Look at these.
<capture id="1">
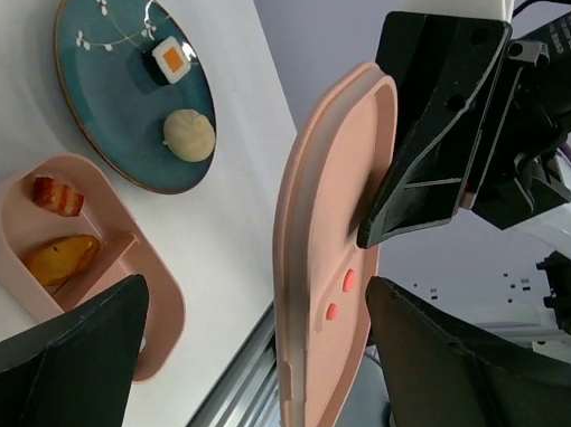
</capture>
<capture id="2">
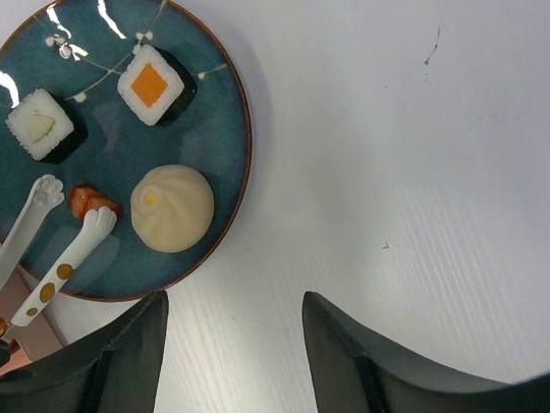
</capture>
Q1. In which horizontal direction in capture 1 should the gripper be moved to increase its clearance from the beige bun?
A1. right

